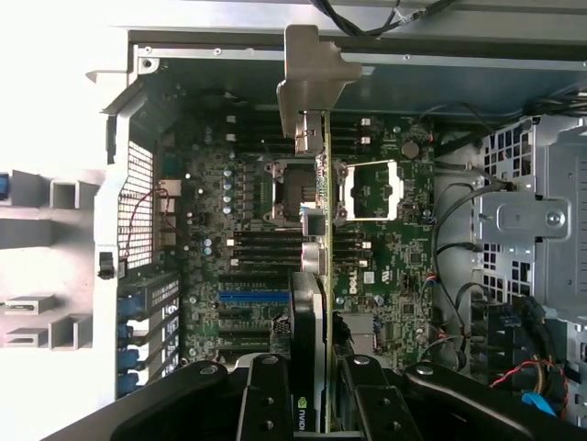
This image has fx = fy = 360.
| camera depth of the green motherboard at <385, 266> | 0.411 meters |
| point <204, 283> or the gpu at <324, 266> farther away | point <204, 283> |
| camera-nearest of point <189, 202> and point <313, 141> | point <313, 141> |
| distance from camera to point <243, 71> | 0.296 meters |
| nearest pick (point <149, 335>, the CPU socket at <293, 189>) | point <149, 335> |
